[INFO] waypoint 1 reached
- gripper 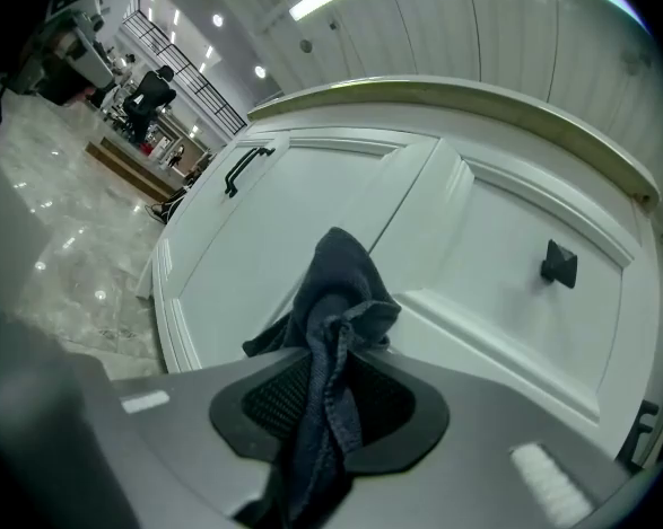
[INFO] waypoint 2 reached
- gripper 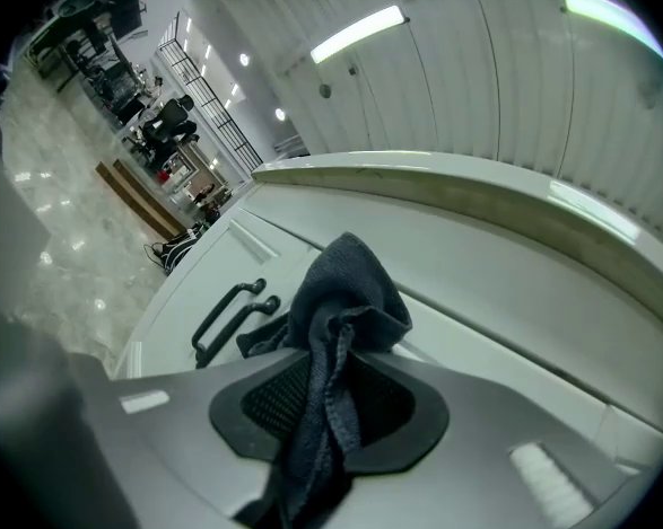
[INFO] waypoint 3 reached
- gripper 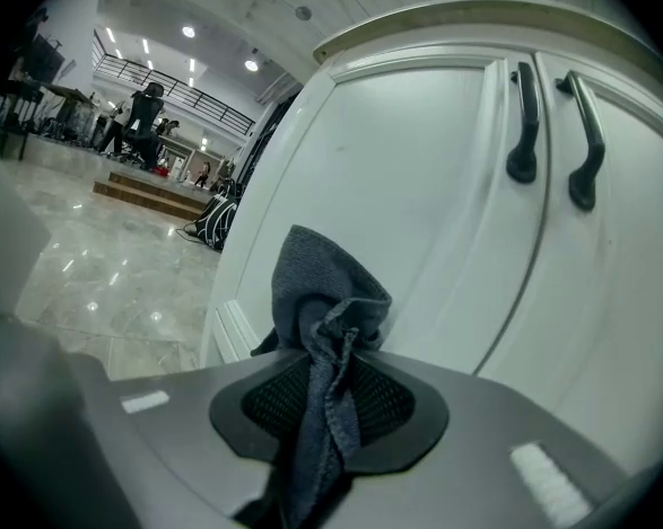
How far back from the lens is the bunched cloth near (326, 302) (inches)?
3.9 inches

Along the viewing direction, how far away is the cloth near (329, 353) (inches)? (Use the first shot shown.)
3.8 inches

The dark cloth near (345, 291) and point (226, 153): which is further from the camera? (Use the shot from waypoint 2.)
point (226, 153)

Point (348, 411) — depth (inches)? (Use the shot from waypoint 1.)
3.5 inches

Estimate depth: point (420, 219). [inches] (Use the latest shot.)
3.5 inches

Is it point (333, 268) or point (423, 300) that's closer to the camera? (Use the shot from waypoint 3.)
point (423, 300)

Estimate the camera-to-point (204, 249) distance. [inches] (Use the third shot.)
37.4 inches

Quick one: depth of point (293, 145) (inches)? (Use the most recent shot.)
7.4 inches

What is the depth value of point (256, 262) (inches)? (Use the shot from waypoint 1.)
7.3 inches

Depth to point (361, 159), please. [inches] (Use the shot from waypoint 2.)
7.2 inches

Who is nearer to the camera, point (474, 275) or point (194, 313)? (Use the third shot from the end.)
point (474, 275)

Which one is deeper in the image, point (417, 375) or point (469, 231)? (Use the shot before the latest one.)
point (469, 231)

